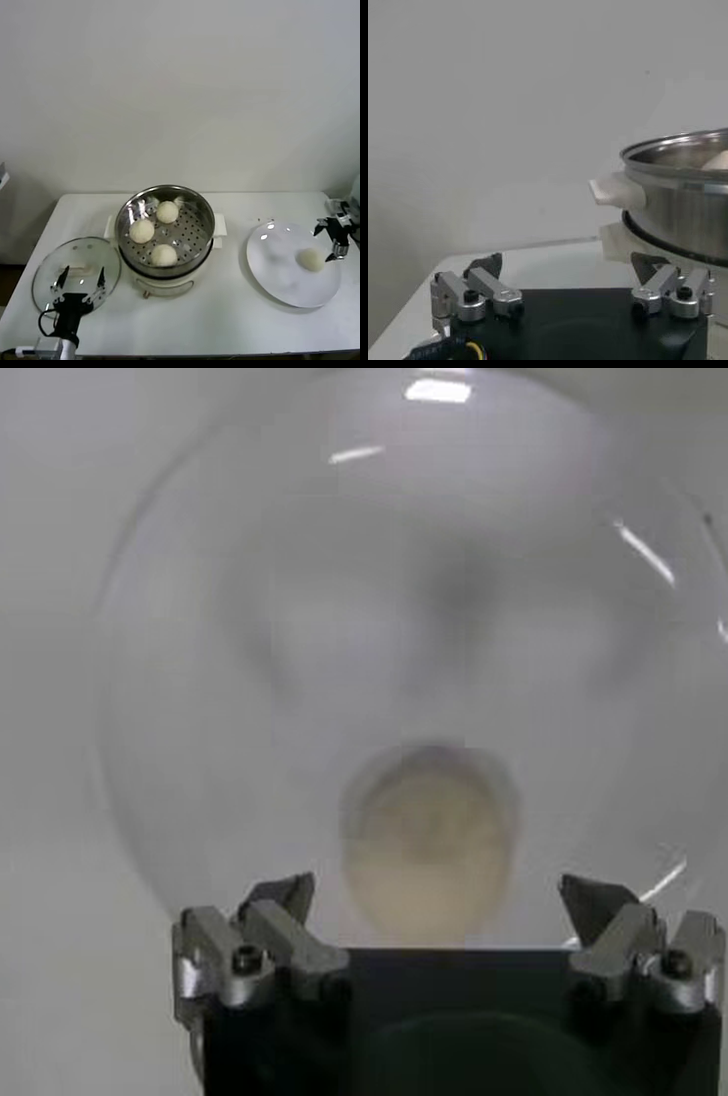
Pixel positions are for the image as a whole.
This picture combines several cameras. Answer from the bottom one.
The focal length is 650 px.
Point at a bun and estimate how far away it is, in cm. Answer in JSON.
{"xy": [431, 837], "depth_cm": 32.5}
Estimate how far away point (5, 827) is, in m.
0.310
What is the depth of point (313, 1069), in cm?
12.4
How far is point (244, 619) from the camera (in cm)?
31.0
